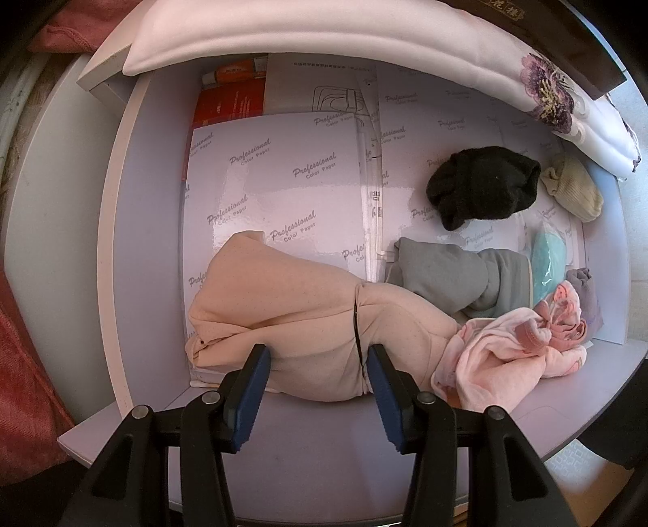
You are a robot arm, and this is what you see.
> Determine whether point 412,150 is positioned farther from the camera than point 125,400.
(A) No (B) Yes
B
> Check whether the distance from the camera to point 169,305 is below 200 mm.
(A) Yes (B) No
A
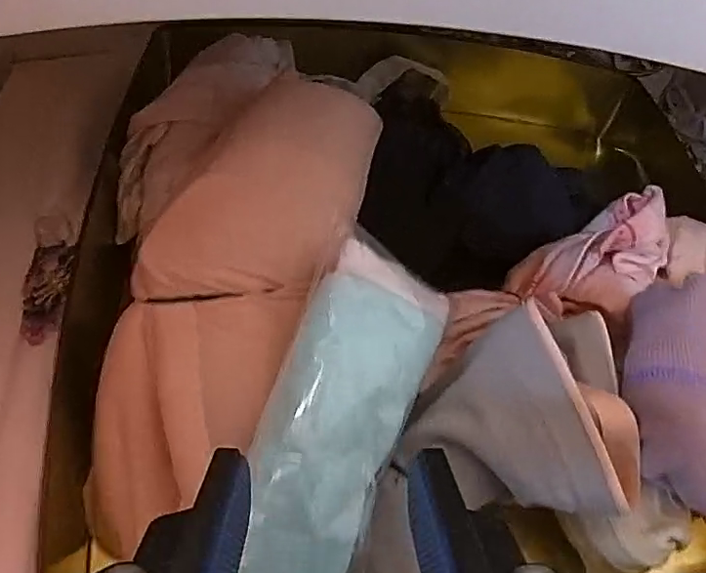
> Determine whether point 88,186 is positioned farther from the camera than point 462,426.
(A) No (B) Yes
B
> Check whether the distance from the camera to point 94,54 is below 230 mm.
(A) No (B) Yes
A
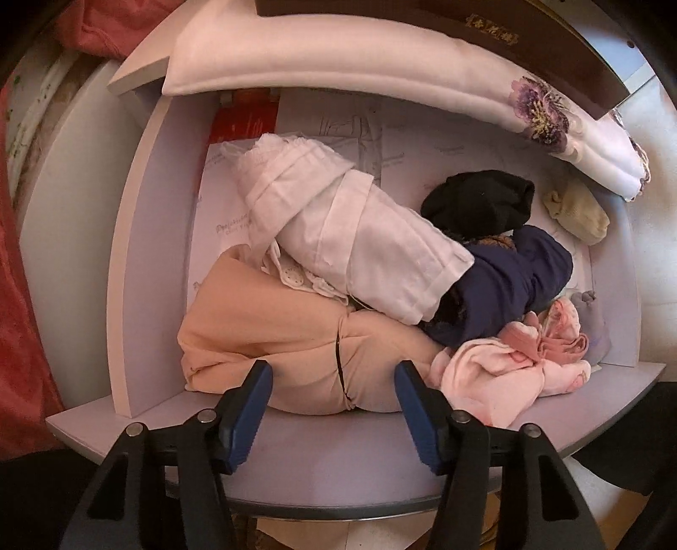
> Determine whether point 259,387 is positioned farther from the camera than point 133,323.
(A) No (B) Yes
A
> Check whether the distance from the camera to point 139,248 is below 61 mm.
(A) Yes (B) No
B
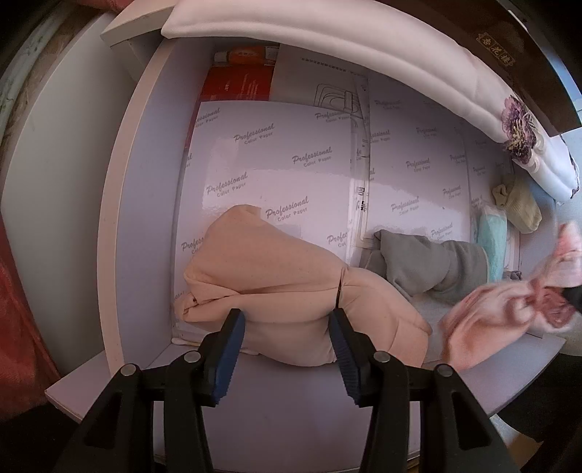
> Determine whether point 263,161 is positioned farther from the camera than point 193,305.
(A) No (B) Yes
B
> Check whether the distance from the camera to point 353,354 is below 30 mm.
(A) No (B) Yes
A
